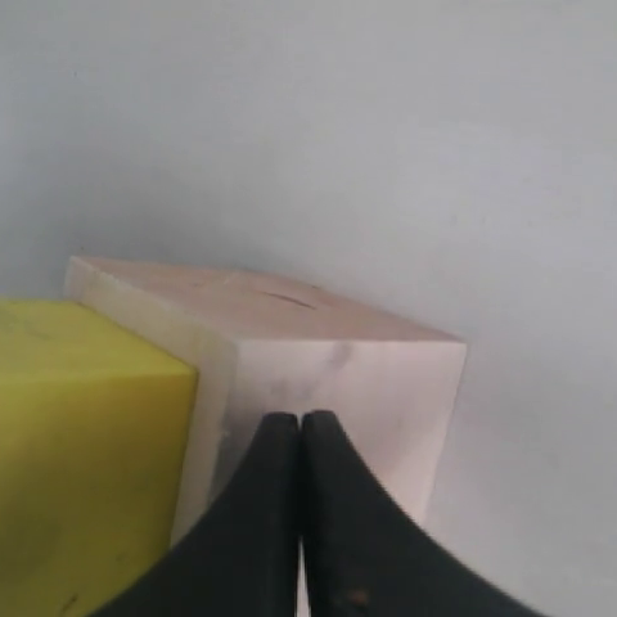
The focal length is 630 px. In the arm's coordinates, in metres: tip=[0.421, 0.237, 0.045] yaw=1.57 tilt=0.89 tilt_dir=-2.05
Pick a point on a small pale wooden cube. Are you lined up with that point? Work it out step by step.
Small pale wooden cube: at (275, 343)
Spot straight below the gripper: (489, 418)
Error right in the picture ~ -0.008 m
Error up in the picture ~ 0.022 m
Picture right, in the arm's axes = (cos(yaw), sin(yaw)) = (cos(1.57), sin(1.57)) = (0.001, 1.000)
Picture up, in the arm's axes = (-sin(yaw), cos(yaw)) = (-1.000, 0.001)
Move = error right * picture right + error up * picture up = -0.008 * (0.001, 1.000) + 0.022 * (-1.000, 0.001) = (-0.022, -0.008) m
Target = tip + move = (0.421, 0.237) + (-0.022, -0.008) = (0.399, 0.229) m
Distance to move = sqrt((-0.022)**2 + (-0.008)**2) = 0.023 m
Lined up (within 0.02 m)? 0.023 >= 0.02, so no
